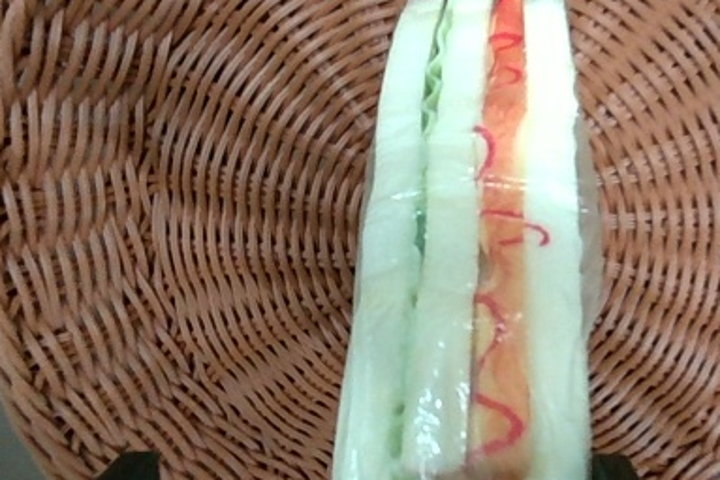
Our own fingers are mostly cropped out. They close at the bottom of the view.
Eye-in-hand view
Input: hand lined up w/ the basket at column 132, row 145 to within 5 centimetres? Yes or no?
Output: No
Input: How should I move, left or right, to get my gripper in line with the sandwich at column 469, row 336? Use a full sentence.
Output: Relative to the gripper, the sandwich at column 469, row 336 is on the right.
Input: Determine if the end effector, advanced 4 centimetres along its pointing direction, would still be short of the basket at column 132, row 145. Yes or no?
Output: Yes
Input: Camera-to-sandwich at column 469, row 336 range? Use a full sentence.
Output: Relative to the camera, the sandwich at column 469, row 336 sits at a depth of 15.0 centimetres.
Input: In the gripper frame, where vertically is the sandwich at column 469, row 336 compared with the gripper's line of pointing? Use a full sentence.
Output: For the arm to point straight at the sandwich at column 469, row 336, its up/down shift in the gripper's own frame is 3.2 centimetres up.
